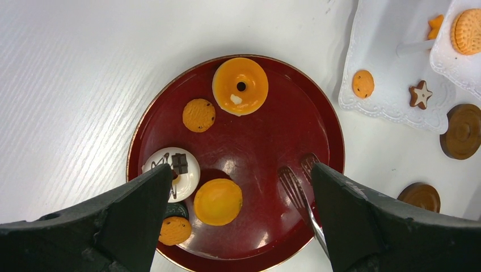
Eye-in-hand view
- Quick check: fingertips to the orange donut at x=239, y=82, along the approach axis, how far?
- Approx. 16.2 cm.
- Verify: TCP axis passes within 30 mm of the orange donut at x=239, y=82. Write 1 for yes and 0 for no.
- 0
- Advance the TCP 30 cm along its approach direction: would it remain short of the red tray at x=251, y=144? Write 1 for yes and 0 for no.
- 0
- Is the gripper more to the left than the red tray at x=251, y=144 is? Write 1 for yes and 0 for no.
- 1
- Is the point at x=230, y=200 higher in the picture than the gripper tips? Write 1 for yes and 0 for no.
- 0.
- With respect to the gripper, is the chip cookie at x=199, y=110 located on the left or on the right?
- Left.
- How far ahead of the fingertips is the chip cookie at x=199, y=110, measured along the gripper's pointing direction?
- Approx. 14.1 cm.
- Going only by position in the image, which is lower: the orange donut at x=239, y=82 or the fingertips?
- The fingertips.
